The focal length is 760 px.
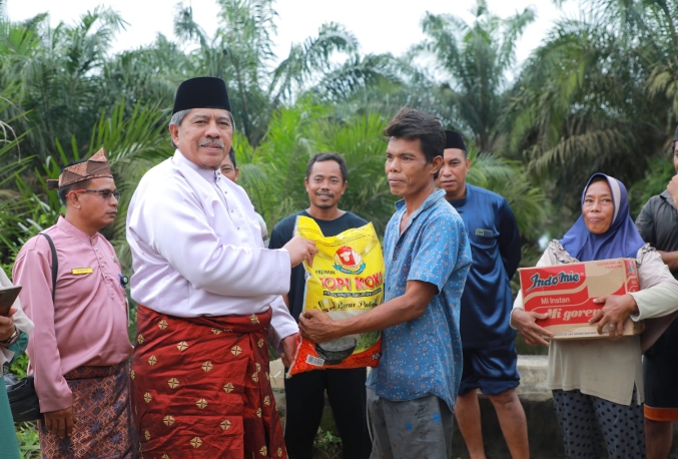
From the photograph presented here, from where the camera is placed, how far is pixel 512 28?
19747 mm

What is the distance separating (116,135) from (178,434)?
3971mm

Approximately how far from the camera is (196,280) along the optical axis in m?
2.64

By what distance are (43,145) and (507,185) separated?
8.18 meters

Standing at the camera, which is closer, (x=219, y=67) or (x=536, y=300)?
(x=536, y=300)

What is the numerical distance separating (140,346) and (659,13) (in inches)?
606

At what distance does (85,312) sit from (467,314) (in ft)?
7.57

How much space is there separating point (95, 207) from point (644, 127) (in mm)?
15615

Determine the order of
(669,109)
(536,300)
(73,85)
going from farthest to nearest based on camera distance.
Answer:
(669,109) > (73,85) > (536,300)

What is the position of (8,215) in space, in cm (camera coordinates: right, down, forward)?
(-197, -8, 452)

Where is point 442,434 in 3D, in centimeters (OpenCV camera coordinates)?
(40, 80, 297)

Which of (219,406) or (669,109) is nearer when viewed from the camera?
(219,406)

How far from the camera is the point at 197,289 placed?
107 inches

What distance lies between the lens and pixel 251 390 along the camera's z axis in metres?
2.84

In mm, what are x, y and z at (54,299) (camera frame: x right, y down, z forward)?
(-1295, 317, 3450)

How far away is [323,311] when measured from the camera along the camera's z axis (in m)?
2.93

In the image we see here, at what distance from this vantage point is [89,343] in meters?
3.48

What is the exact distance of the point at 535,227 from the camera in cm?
1865

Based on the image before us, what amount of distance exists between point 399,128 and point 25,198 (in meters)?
3.14

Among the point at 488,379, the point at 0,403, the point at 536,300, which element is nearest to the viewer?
the point at 0,403

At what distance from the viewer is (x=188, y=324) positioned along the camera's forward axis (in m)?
2.74

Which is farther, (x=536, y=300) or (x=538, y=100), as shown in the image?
(x=538, y=100)

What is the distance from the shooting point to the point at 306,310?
295cm
